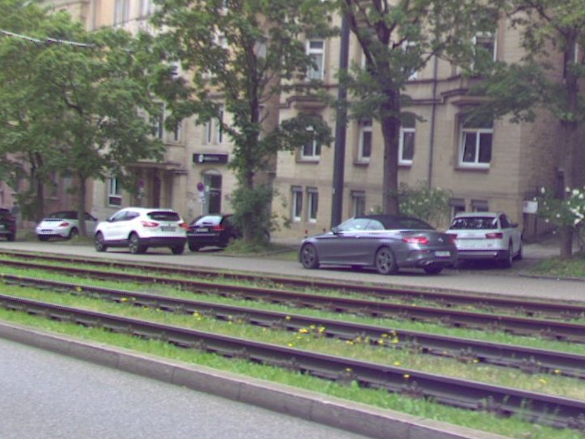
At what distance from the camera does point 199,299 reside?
1370 centimetres

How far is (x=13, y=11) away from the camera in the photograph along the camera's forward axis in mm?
44105

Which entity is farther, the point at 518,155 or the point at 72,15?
the point at 72,15

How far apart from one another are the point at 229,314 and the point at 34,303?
384 cm

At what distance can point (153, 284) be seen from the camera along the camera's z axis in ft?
51.2

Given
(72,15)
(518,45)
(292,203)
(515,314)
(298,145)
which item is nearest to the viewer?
(515,314)

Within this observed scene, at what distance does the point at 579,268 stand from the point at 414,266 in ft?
13.1

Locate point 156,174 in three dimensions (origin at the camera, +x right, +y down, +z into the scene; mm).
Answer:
(-7093, -2385, 46407)

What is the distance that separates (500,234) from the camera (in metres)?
20.6

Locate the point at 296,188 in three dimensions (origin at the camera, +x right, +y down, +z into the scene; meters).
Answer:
(0.31, -1.36, 36.95)

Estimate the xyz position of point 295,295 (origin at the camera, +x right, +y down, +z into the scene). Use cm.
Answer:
(9, 125, 1418)

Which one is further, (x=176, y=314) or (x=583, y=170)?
(x=583, y=170)

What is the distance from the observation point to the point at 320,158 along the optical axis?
3577 cm

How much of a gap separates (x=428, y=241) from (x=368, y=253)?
1.76 meters

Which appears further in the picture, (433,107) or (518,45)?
(433,107)

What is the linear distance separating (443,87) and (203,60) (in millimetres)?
8770

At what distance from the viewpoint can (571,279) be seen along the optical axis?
1779cm

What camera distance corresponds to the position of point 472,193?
1138 inches

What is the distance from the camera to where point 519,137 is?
2725 cm

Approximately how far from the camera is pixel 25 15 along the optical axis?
43320 mm

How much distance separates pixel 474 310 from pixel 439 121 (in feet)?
63.9

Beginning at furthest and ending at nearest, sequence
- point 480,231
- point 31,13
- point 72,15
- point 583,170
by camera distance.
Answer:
point 72,15, point 31,13, point 583,170, point 480,231

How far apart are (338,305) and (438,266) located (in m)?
6.78
